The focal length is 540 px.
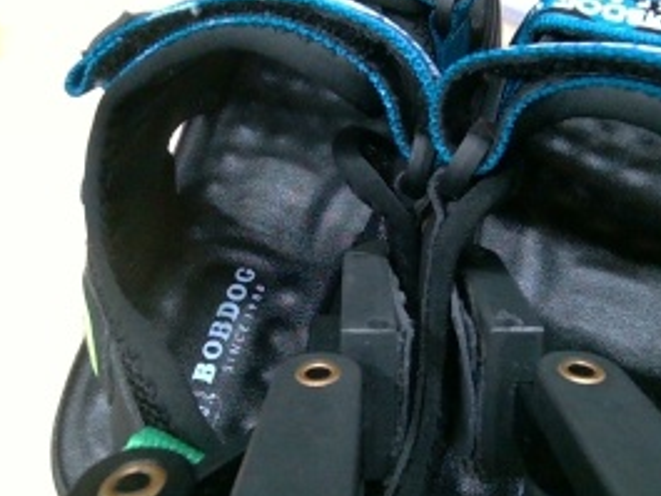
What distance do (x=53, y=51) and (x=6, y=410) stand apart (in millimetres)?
147

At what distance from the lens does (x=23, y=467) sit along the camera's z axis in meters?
0.162

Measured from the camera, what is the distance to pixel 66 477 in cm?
13.8

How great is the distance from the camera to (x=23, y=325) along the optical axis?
0.594 ft

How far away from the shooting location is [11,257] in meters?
0.193

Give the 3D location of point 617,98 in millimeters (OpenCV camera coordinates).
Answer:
(42, -22, 77)

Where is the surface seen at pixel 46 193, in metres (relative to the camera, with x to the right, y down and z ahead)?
(-0.102, -0.020, 0.203)

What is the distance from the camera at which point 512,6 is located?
0.667ft

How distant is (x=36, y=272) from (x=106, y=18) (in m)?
0.118

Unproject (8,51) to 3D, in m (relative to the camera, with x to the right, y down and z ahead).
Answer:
(-0.135, -0.083, 0.237)

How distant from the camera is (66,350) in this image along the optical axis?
0.175m

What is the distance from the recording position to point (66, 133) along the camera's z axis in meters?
0.214

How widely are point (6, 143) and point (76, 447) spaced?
130 mm

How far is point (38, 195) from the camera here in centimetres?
20.3

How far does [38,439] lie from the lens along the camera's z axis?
0.540 ft
